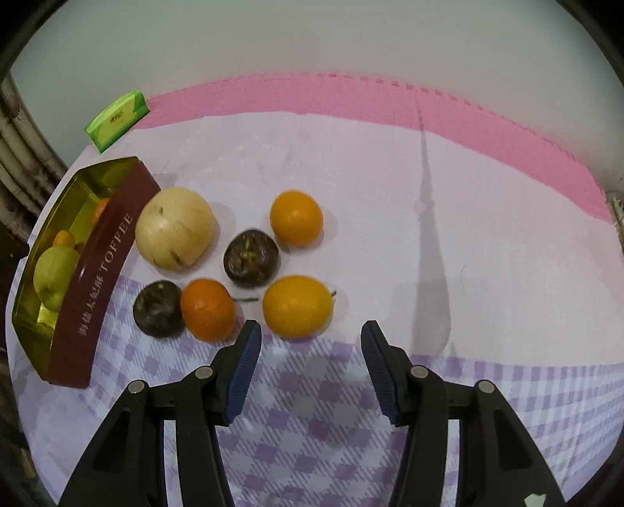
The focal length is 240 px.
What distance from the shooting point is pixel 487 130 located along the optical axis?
24.2 cm

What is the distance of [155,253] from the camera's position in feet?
0.466

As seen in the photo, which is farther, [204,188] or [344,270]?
[204,188]

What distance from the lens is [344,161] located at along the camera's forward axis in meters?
0.214

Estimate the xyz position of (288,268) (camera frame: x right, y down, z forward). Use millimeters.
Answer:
(-16, 2, 170)

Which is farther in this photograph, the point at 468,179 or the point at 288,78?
the point at 288,78

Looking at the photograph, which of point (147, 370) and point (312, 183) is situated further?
point (312, 183)

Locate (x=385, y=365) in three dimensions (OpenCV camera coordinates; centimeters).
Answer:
(2.9, 3.8, 8.3)

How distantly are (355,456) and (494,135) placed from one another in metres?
0.413

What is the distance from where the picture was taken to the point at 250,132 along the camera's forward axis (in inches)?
9.74

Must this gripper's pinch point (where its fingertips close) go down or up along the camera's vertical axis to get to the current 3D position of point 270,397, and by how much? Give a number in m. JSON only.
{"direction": "down", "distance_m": 0.046}

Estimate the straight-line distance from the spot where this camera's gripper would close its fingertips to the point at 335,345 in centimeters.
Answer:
2.6

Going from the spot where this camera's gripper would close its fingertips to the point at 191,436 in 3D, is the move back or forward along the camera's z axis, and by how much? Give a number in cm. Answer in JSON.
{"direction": "back", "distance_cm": 8.2}

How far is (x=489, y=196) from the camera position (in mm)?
191

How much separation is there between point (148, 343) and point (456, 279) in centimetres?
24.0

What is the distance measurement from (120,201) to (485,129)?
18.26 inches

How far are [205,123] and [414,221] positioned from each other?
0.294 meters

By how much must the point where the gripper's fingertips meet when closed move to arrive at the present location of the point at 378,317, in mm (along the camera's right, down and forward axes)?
(43, -2, 22)

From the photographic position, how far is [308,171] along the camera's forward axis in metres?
0.210

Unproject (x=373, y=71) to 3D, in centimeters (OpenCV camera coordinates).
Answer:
(10.2, -31.6, 28.9)

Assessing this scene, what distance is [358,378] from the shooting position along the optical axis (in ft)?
0.441

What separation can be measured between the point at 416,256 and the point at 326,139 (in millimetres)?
154

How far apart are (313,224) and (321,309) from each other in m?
0.058

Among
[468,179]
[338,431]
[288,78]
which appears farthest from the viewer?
[288,78]

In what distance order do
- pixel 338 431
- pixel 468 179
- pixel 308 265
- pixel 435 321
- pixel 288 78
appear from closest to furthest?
pixel 338 431 → pixel 435 321 → pixel 308 265 → pixel 468 179 → pixel 288 78

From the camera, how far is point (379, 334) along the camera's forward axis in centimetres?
10.2

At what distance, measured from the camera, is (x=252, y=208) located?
195mm
